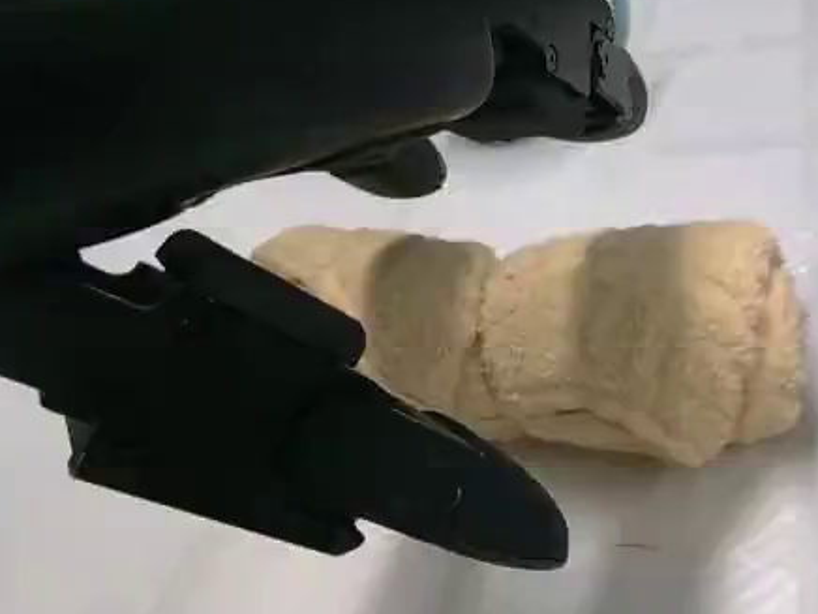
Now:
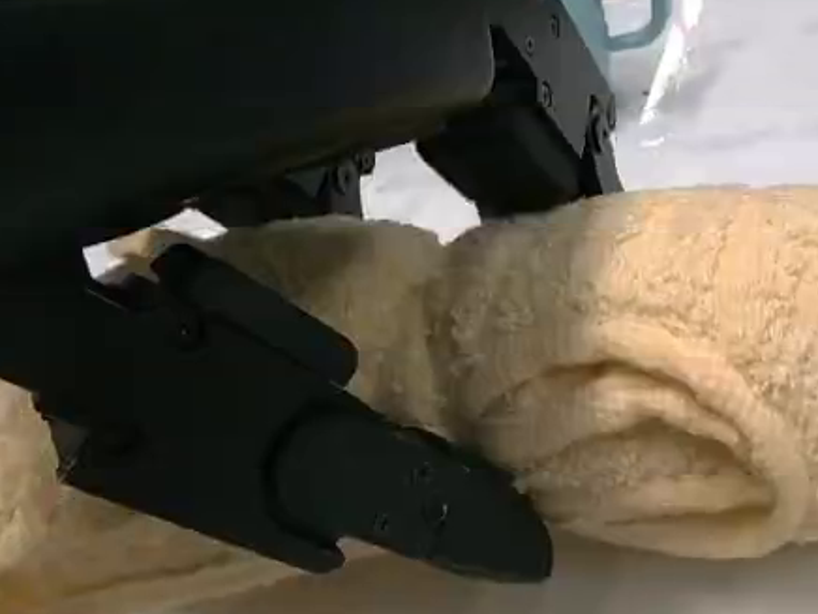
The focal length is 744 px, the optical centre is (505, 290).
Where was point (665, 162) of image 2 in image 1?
[625, 160]
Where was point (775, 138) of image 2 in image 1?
[711, 144]
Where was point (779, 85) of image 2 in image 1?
[718, 95]
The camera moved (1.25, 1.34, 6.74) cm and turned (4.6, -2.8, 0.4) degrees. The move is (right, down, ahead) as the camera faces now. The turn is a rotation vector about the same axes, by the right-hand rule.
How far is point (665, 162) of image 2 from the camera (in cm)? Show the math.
Same point in image 1: (625, 160)
Lens distortion: small
Without the rotation = (625, 160) rotated by (-4.6, 2.8, -0.4) degrees = (660, 219)
Shift in y = 219 - 162 = 57 px
Pixels from centre = 219 - 290 = -71 px
Depth = (focal length * move down - pixels from centre * move ahead) / shift = (744 * 1.34 - (-71) * 6.74) / 57 = (996.96 - (-478.54)) / 57 = 1475.5 / 57 = 25.9 cm
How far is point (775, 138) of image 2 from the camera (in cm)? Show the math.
Same point in image 1: (711, 144)
Lens distortion: small
Without the rotation = (711, 144) rotated by (-4.6, 2.8, -0.4) degrees = (747, 202)
Shift in y = 202 - 138 = 64 px
Pixels from centre = 202 - 290 = -88 px
Depth = (focal length * move down - pixels from centre * move ahead) / shift = (744 * 1.34 - (-88) * 6.74) / 64 = (996.96 - (-593.12)) / 64 = 1590.08 / 64 = 24.8 cm
